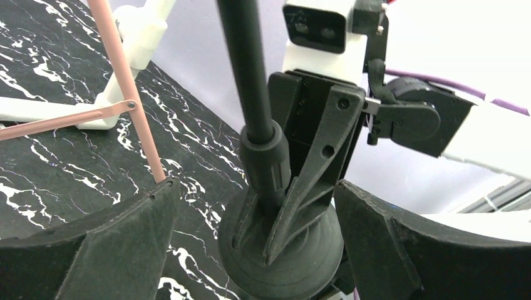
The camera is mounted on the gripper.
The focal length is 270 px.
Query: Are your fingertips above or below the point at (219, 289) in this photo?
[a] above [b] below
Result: a
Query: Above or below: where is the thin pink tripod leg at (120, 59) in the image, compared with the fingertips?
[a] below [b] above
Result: b
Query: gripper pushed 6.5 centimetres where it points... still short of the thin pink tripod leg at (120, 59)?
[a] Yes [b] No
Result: a
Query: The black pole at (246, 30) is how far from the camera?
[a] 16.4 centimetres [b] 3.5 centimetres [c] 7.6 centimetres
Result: c
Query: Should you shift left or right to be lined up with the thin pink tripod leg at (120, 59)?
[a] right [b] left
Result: b
